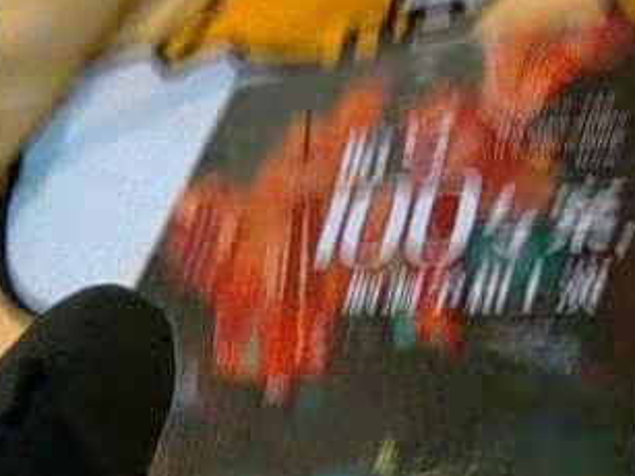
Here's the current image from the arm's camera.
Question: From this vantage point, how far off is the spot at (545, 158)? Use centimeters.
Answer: I'd say 19.5 cm.

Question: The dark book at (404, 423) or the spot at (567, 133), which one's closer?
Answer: Looks like the dark book at (404, 423).

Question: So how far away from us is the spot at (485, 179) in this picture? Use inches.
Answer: 7.8 in, roughly.

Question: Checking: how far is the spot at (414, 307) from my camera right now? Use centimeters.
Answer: Close to 18.4 cm.

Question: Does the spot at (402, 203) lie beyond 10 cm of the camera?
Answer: Yes

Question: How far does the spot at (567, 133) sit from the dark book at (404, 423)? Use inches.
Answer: ~3.2 in

